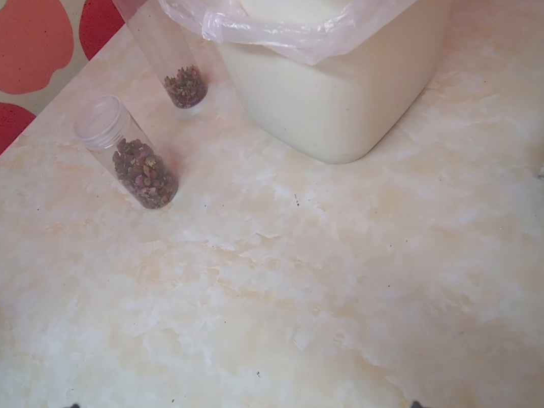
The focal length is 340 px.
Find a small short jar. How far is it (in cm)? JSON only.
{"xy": [109, 133], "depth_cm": 32.4}
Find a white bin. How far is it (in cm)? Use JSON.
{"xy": [329, 107], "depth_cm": 28.9}
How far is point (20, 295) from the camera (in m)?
0.423
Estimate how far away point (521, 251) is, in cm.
27.3
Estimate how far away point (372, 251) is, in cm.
31.0
